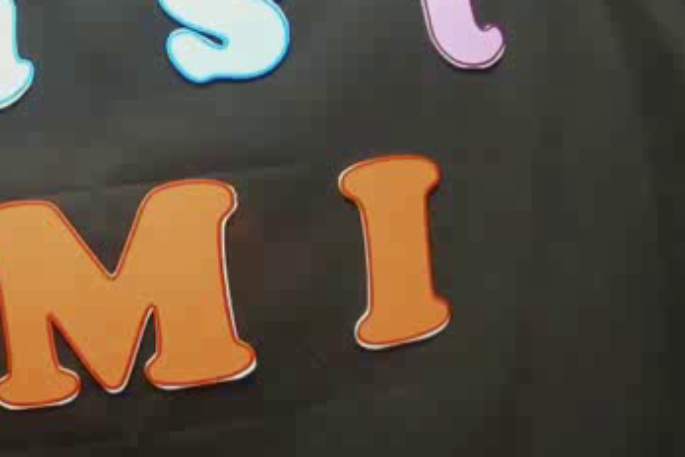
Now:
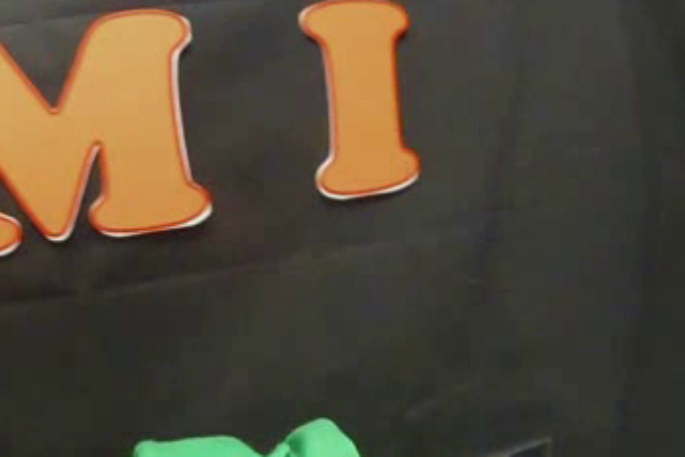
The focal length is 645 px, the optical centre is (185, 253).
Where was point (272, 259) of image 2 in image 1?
[313, 402]
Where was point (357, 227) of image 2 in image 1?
[391, 371]
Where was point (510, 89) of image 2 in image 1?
[535, 228]
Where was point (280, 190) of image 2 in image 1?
[320, 341]
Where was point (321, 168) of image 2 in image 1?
[359, 321]
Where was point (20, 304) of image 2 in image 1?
[80, 445]
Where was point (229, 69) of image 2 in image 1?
[273, 230]
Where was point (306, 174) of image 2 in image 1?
[344, 327]
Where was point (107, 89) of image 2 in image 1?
[160, 256]
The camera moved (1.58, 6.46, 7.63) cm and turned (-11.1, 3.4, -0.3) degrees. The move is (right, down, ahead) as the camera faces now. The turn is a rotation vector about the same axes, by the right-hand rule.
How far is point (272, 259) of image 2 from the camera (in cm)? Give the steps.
Same point in image 1: (313, 402)
Lens distortion: too large to triangulate
Estimated depth ≈ 92.4 cm
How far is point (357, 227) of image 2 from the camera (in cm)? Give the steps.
Same point in image 1: (391, 371)
Lens distortion: too large to triangulate
Estimated depth ≈ 93.2 cm
